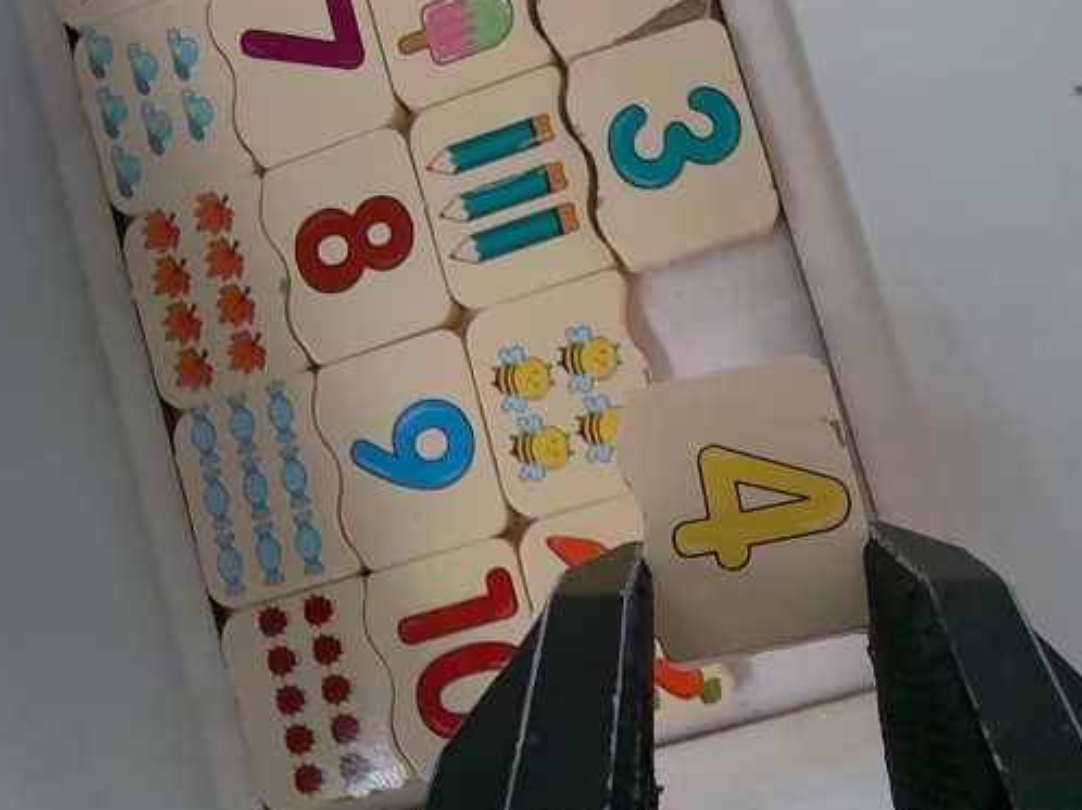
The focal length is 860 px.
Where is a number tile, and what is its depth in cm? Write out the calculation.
Pixel: (400, 424)
Edges: (381, 350), (434, 552)
Size in pixels = sqrt((434 - 381)**2 + (552 - 350)**2) = 209 px
Actual size ~ 3.5 cm
Depth = focal length * actual size / size in pixels = 860 * 3.5 / 209 = 14.4 cm
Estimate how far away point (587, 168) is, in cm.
13.7
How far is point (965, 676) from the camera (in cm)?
6.9
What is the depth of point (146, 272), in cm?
14.8
